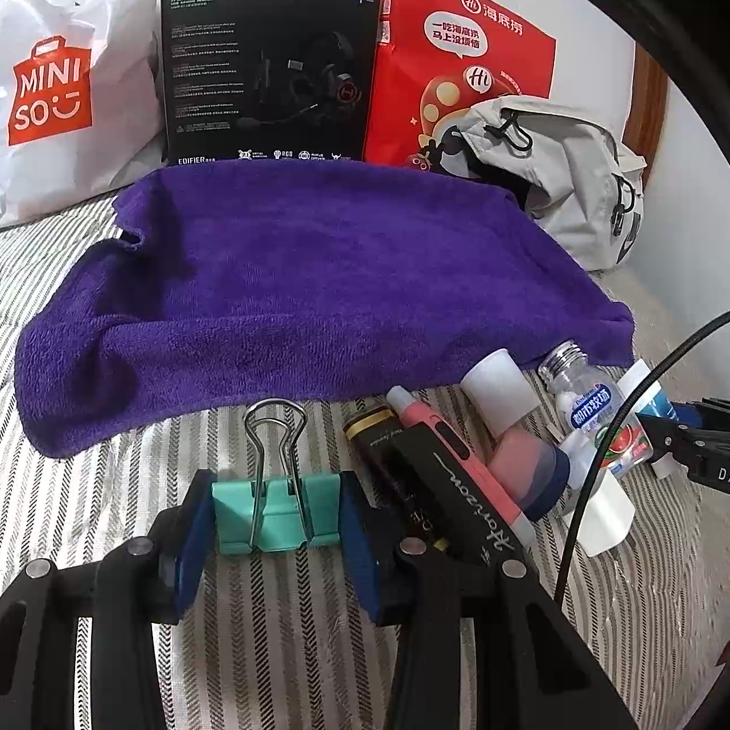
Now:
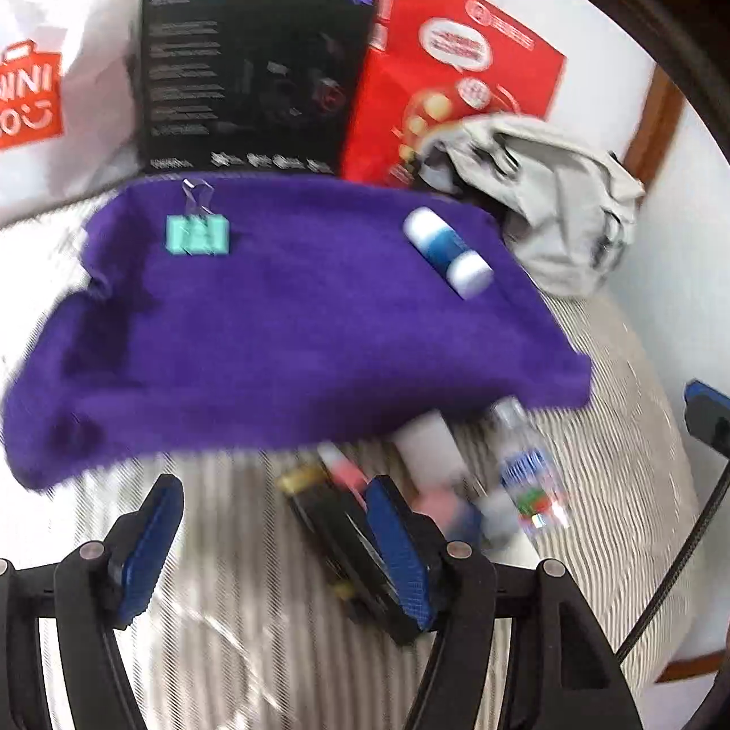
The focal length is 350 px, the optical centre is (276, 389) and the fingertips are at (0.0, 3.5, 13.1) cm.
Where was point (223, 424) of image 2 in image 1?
[276, 370]
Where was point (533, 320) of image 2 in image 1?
[570, 284]
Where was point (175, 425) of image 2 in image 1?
[221, 369]
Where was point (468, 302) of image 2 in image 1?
[506, 269]
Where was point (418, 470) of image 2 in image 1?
[491, 413]
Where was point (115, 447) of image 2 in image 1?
[150, 395]
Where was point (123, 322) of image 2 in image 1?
[157, 282]
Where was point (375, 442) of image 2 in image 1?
[441, 390]
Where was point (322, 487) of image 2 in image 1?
[397, 431]
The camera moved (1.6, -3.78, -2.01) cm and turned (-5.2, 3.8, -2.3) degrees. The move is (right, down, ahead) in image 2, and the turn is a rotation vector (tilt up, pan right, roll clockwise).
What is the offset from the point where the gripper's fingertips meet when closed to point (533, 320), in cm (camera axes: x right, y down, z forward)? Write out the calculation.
Match in image 1: (570, 284)
Lens distortion: too large to triangulate
Estimated depth ≈ 21.9 cm
Right of the camera ≈ 20.5 cm
Down from the camera ≈ -5.5 cm
From the fingertips = (right, down, depth) − fingertips = (20.5, -5.5, 21.9) − (0.0, 3.5, 13.1) = (20.5, -9.0, 8.8) cm
Would the fingertips close on that exact spot? no
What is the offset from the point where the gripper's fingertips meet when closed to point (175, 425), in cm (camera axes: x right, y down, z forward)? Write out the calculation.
Match in image 1: (221, 369)
Lens distortion: small
With the camera's turn undone = (221, 369) rotated by (5.2, -3.8, 2.3) degrees = (198, 334)
Parallax in y = 334 − 425 = -91 px
Pixels from centre = 334 − 389 = -55 px
Depth = (focal length × move down − pixels from centre × move ahead) ÷ parallax = (350 × (-3.78) − (-55) × (-2.01)) ÷ (-91) = (-1323 − 110.55) ÷ (-91) = -1433.55 ÷ (-91) = 15.8 cm
Right of the camera ≈ -4.7 cm
Down from the camera ≈ 1.6 cm
From the fingertips = (right, down, depth) − fingertips = (-4.7, 1.6, 15.8) − (0.0, 3.5, 13.1) = (-4.7, -1.9, 2.7) cm
Would the fingertips close on that exact spot? no
